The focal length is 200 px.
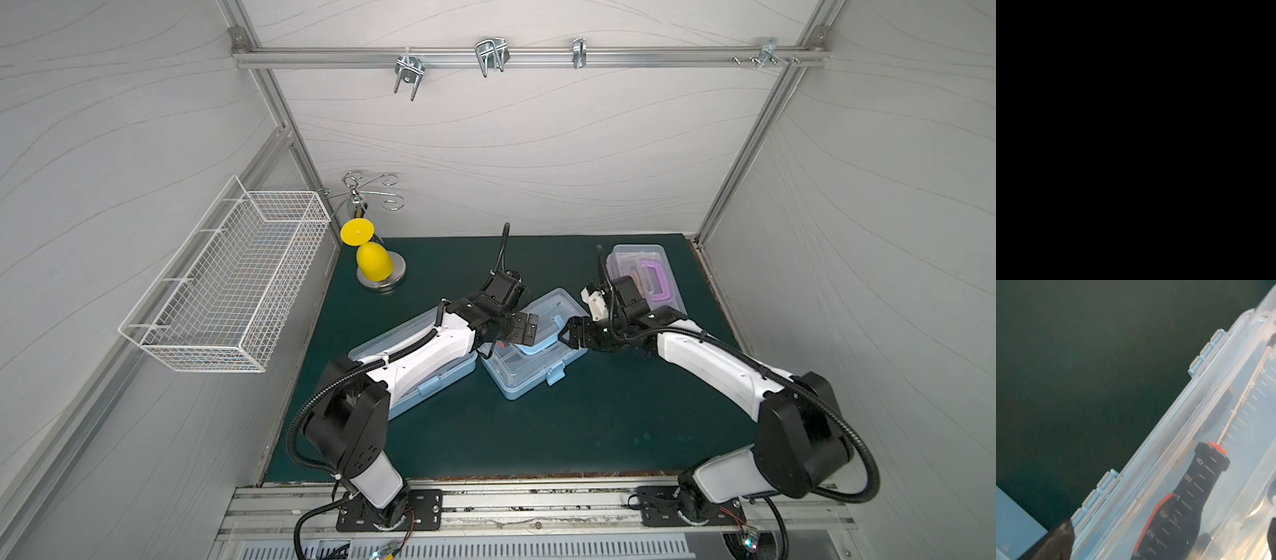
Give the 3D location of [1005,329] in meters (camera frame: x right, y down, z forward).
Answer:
(-0.141, -0.094, 0.249)

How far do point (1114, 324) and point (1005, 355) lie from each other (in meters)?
0.123

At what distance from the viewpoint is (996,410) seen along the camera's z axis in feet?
0.774

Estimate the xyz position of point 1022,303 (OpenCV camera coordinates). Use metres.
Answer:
(-0.125, -0.124, 0.251)

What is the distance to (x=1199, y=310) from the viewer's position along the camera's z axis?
237 millimetres

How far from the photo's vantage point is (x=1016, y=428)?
23.2 centimetres

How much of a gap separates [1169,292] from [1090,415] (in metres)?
0.171

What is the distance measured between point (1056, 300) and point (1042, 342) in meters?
0.051

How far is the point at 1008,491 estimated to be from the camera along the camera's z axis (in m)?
0.224

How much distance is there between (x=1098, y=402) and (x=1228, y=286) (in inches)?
8.46

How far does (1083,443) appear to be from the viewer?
22.5 centimetres

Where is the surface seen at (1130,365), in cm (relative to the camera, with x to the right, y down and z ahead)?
(-0.4, -5.9, 23.3)

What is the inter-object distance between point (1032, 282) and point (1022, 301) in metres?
0.024

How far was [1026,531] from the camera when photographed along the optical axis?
192 mm

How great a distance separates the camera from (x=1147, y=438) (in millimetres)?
219

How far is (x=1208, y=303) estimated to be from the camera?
238mm

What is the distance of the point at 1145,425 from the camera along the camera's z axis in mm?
222

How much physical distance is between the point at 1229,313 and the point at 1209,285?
0.043 m
